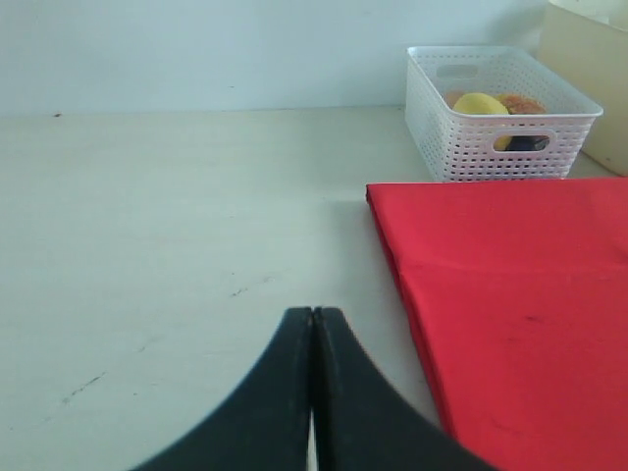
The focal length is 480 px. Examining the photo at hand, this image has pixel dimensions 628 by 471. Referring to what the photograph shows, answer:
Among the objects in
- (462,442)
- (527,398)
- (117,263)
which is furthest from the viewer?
(117,263)

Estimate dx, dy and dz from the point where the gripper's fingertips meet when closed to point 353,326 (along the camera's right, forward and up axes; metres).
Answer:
(0.029, 0.234, -0.050)

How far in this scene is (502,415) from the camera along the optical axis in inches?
10.95

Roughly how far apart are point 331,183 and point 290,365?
432mm

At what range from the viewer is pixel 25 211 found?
46.5 centimetres

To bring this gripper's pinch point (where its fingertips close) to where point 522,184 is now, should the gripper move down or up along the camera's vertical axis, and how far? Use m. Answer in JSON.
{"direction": "up", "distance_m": 0.059}

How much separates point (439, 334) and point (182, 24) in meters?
0.482

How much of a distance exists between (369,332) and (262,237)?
5.47 inches

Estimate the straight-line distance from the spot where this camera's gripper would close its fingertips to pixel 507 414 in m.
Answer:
0.211

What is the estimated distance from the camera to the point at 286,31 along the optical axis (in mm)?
615

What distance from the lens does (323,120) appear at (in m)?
0.648

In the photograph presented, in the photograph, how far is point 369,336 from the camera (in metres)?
0.346

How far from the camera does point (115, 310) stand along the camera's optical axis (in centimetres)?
36.3

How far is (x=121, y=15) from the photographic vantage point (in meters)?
0.582

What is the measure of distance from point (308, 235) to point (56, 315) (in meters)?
0.209

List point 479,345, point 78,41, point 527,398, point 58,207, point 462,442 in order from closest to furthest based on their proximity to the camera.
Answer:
point 462,442, point 527,398, point 479,345, point 58,207, point 78,41

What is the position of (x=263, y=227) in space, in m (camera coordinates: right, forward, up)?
(-0.045, 0.449, -0.012)

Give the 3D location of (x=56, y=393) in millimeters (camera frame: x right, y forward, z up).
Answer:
(-160, 305, -113)

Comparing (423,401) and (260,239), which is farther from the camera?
(260,239)

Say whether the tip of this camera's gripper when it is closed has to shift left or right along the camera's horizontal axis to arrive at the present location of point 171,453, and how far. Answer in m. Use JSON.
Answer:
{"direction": "left", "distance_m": 0.019}

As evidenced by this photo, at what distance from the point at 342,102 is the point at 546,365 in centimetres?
46.1

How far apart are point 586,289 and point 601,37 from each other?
304 millimetres

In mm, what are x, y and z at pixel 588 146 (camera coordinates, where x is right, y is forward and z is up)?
(317, 561, 77)

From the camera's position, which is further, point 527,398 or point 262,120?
point 262,120

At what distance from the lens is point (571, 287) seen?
0.365 m

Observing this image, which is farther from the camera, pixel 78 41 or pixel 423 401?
pixel 78 41

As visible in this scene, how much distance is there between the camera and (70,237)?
17.04 inches
